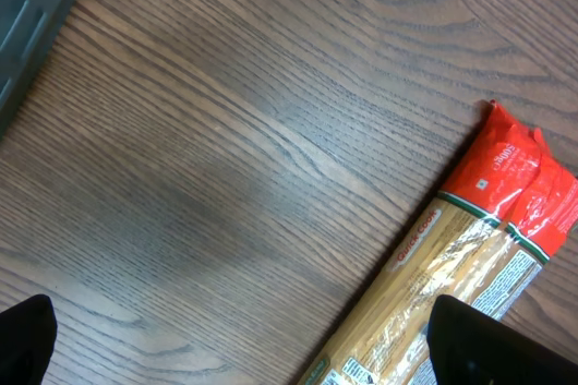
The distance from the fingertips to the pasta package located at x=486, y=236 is 19.9 cm.
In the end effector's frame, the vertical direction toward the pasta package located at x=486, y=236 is down.
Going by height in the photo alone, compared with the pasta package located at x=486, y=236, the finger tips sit lower.
